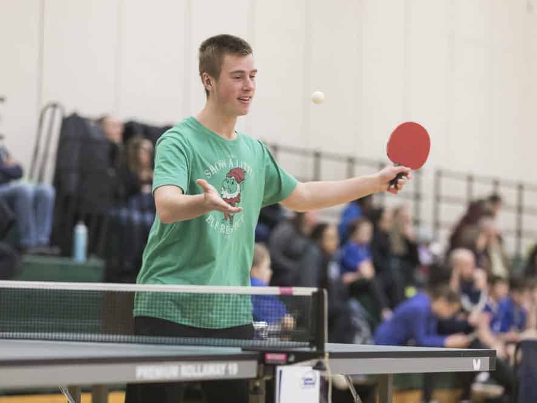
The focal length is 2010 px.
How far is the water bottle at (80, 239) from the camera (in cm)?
1778.1
